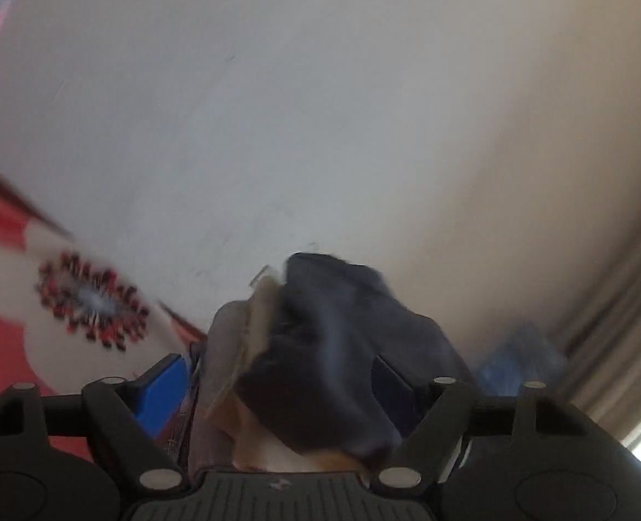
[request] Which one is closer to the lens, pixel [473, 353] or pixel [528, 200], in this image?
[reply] Pixel [528, 200].
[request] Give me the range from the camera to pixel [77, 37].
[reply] ~77.5 cm.
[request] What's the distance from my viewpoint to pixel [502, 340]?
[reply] ~117.5 cm.
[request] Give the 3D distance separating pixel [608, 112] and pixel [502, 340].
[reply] ~78.0 cm.
